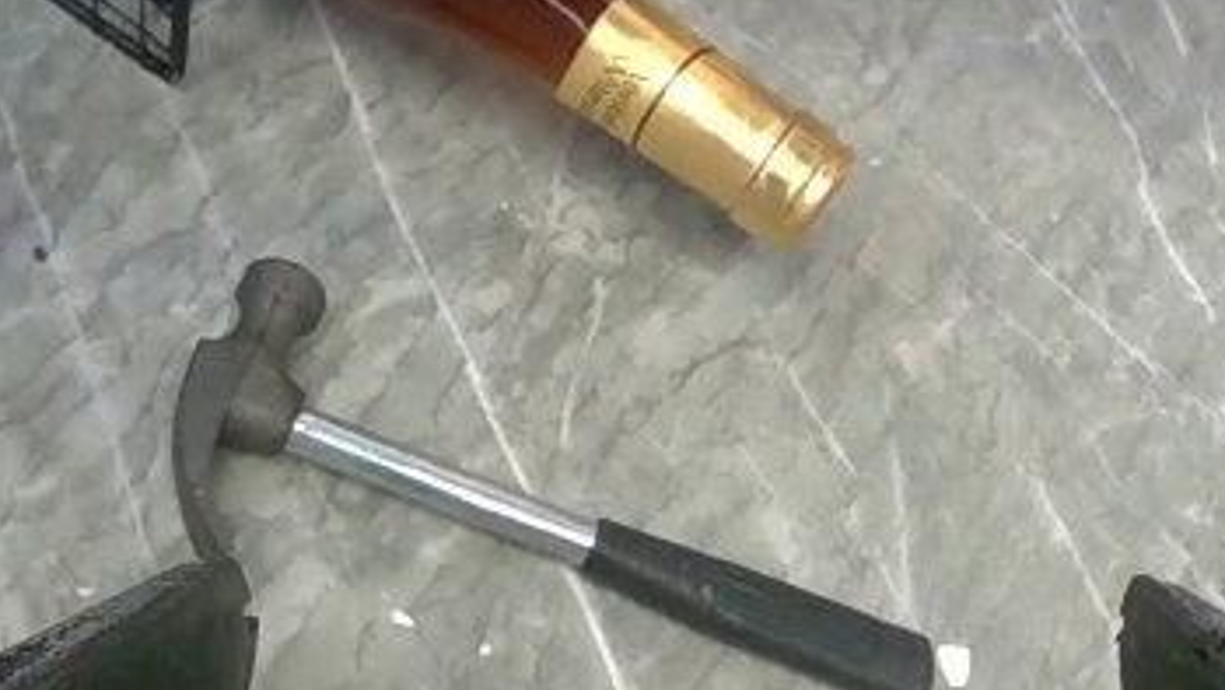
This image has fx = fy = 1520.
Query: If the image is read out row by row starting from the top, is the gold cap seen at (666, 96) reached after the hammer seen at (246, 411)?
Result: no
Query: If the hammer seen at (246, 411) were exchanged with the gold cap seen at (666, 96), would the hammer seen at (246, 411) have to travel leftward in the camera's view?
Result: no
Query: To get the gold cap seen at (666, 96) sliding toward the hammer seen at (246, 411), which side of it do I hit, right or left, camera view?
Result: right
